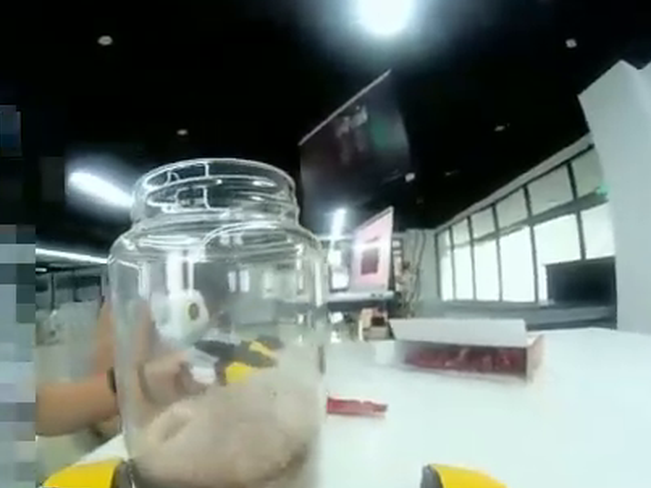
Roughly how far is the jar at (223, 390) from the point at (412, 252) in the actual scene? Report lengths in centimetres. 600.1 centimetres or so.
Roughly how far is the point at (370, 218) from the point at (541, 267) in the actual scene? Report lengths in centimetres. 387.8 centimetres or so.
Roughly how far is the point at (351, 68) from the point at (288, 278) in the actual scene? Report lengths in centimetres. 278.0 centimetres or so.
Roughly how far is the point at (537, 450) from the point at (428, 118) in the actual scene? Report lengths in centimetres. 340.3 centimetres or so.
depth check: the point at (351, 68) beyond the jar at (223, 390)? yes
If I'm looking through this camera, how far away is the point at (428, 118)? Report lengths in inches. Close to 124.7 inches.
